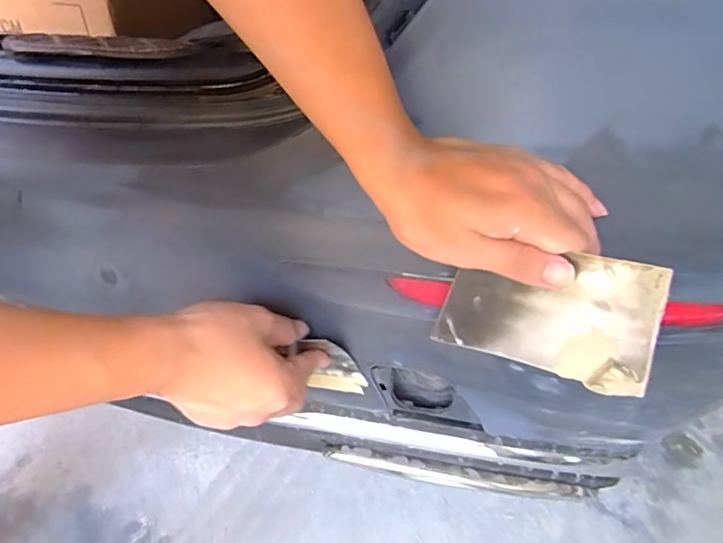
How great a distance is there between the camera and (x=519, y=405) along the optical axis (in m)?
0.440

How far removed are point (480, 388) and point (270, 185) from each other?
0.229 meters

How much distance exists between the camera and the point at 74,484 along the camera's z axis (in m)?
0.874

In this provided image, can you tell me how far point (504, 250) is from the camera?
0.990 ft

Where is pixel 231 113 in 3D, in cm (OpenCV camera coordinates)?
(-10.8, -13.1, 44.4)

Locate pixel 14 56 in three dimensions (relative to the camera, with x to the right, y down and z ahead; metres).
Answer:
(-0.329, -0.204, 0.508)

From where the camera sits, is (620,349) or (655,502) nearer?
(620,349)

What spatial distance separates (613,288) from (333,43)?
19.8 cm

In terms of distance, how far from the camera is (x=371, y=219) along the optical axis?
371 mm

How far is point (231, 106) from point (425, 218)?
0.739 feet

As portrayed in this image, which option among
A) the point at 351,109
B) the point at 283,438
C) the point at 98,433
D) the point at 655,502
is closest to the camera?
the point at 351,109

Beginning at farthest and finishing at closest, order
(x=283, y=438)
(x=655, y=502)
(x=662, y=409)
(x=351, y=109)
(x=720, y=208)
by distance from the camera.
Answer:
(x=655, y=502) → (x=283, y=438) → (x=662, y=409) → (x=720, y=208) → (x=351, y=109)

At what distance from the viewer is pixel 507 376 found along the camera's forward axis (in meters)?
0.416

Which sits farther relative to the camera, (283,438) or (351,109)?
(283,438)

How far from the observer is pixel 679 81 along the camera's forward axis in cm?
34.3

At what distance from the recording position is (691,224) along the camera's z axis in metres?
0.350

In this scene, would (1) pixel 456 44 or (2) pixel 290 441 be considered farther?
(2) pixel 290 441

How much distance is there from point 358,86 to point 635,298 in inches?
7.36

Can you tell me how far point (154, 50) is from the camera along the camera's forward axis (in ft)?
1.583

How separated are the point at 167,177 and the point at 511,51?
10.18 inches

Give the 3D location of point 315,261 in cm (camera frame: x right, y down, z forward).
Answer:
(-3.3, -0.8, 38.6)

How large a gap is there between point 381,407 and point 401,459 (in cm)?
6.2

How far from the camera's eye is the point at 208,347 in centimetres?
31.9
